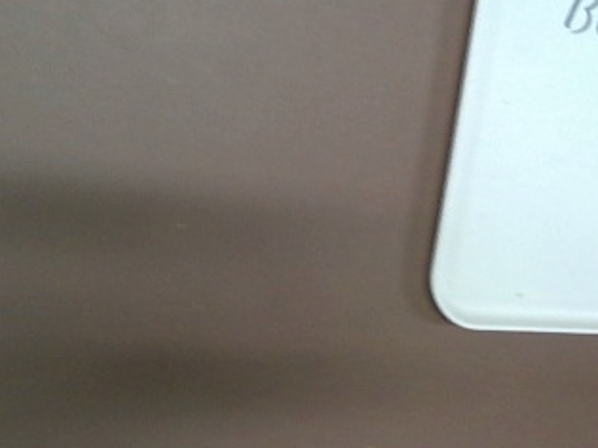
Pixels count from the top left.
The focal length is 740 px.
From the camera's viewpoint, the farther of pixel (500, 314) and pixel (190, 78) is pixel (500, 314).
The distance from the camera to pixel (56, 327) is 38.5 centimetres.
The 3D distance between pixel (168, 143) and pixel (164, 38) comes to 4.9 centimetres.
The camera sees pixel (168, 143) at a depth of 38.2 centimetres.
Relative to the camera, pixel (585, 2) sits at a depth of 41.8 centimetres.
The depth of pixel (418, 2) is 39.8 centimetres.
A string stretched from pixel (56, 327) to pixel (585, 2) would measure 33.9 centimetres.
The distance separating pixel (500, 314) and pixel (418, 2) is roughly 18.7 centimetres.
